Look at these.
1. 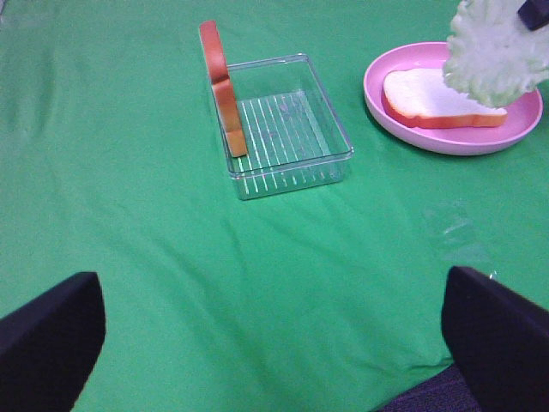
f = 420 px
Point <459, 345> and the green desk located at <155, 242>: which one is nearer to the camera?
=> point <459, 345>
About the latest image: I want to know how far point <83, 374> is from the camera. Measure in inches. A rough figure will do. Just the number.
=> 4
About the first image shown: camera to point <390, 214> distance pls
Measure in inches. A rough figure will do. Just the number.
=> 17
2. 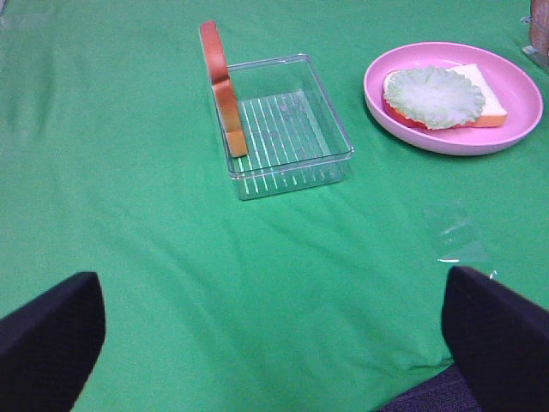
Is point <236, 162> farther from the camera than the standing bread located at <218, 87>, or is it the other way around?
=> point <236, 162>
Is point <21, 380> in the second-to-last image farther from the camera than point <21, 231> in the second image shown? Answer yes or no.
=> no
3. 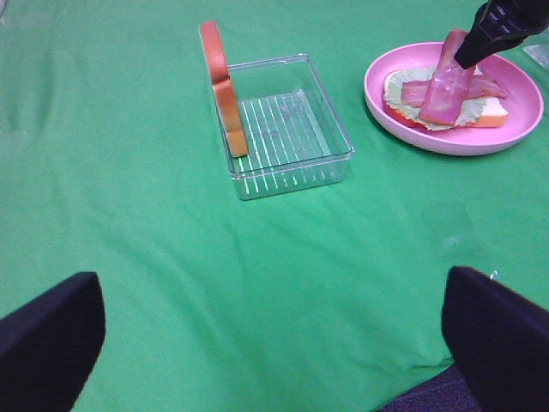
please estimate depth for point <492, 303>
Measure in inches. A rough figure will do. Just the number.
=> 4
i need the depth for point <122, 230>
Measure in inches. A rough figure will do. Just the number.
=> 17
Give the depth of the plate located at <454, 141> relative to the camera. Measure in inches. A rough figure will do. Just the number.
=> 18
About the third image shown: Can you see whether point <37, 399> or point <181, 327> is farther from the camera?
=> point <181, 327>
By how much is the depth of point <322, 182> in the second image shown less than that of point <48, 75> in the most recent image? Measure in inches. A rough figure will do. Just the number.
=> 6
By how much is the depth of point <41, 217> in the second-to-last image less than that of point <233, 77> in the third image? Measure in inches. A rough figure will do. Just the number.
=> 4
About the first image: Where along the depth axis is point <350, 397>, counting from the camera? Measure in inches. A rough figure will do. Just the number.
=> 13
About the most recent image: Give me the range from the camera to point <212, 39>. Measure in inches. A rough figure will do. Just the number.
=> 17
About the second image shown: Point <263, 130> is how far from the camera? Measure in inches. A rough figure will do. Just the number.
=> 21
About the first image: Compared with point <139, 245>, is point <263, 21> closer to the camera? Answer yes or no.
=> no
